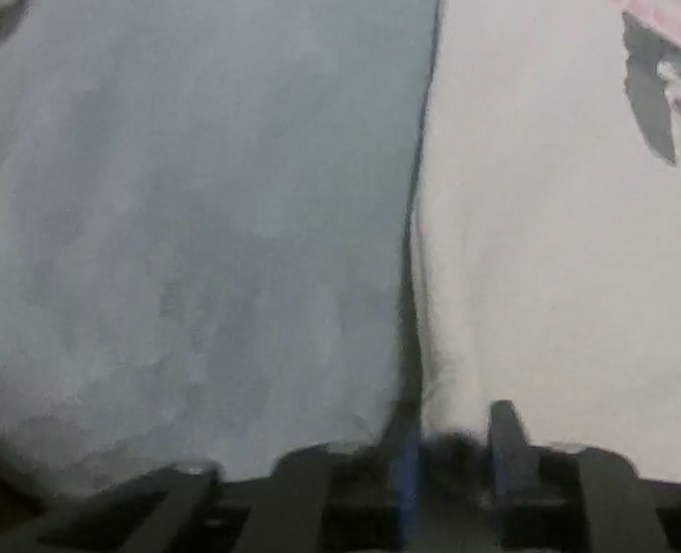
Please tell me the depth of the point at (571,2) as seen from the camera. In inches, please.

Roughly 12.7 inches.

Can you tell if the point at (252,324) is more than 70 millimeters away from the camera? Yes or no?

yes

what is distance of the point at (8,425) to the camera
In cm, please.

I'd estimate 12.7 centimeters.

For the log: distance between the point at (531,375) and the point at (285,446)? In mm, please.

Straight line: 72 millimeters.

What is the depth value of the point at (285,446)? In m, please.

Maybe 0.149 meters.

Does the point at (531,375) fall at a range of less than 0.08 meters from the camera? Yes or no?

no

